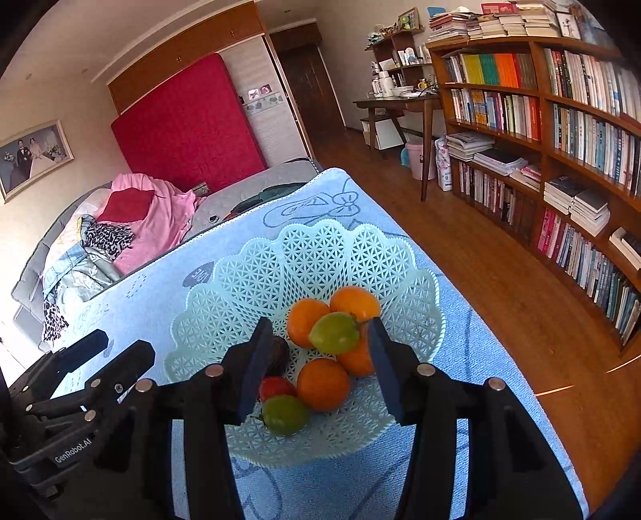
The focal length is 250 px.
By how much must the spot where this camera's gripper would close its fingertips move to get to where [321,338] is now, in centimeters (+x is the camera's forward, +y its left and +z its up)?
(2.4, -0.1, -1.3)

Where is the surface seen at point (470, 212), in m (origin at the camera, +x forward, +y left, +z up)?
(1.382, -1.009, 0.332)

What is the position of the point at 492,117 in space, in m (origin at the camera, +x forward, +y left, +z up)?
(0.926, -0.969, 0.802)

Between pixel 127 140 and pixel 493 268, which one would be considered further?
pixel 127 140

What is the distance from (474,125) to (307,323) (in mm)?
1524

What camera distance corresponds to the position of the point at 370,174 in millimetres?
2323

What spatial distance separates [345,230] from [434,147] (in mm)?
1787

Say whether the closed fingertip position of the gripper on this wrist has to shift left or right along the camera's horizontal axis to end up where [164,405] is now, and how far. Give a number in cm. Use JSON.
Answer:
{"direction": "left", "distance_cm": 5.3}

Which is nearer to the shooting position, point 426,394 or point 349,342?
point 426,394

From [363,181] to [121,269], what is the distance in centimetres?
208.5

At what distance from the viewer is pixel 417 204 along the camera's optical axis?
5.379 feet

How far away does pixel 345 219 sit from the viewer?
330 millimetres

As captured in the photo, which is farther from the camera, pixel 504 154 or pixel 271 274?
pixel 504 154

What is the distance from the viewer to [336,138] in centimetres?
412.2

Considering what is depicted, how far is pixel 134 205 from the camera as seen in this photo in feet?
4.733

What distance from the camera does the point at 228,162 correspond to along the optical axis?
106.56 inches

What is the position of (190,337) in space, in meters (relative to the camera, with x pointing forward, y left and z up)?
(0.191, 0.113, -0.067)

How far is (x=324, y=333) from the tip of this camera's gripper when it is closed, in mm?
26

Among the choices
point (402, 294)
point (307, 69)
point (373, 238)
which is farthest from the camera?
point (307, 69)

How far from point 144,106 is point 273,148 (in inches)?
76.43

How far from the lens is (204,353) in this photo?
19.0 centimetres

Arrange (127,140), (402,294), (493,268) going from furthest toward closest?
(127,140) → (493,268) → (402,294)

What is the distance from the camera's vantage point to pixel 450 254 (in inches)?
46.43

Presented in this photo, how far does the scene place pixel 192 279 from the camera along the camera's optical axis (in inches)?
13.93

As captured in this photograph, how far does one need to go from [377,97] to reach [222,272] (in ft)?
7.608

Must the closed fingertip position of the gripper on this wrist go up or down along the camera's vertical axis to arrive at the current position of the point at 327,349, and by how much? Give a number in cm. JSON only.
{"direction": "down", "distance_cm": 2.0}

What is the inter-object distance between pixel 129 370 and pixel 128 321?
12.77 inches
